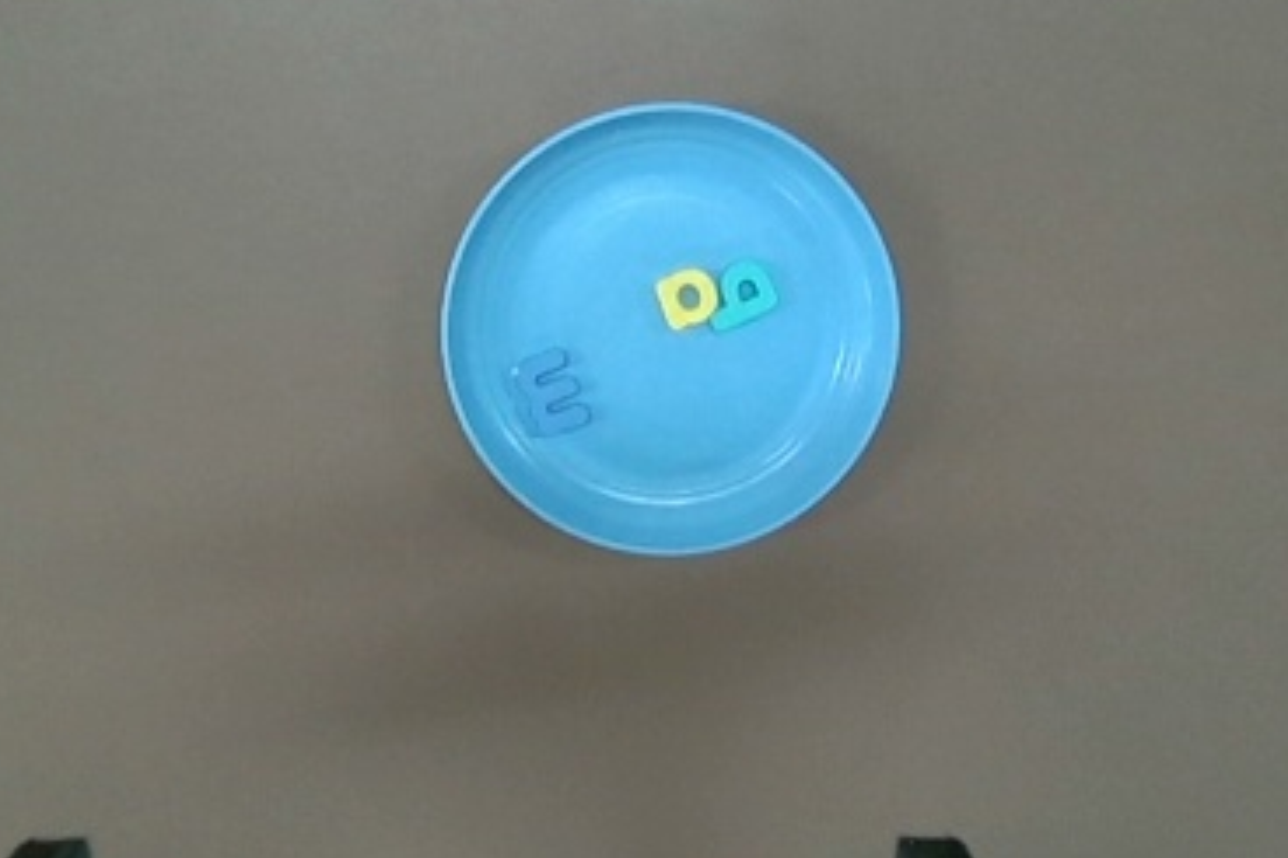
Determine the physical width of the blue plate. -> 8 inches.
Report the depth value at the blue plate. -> 24 inches.
